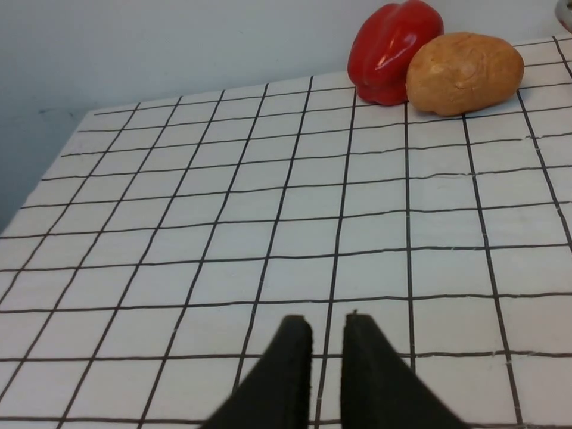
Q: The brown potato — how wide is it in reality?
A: 61 millimetres, roughly.
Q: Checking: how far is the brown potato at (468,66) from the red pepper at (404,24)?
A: 71 millimetres or so.
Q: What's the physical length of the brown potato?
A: Around 89 millimetres long.
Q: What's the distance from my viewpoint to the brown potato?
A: Depth: 408 millimetres.
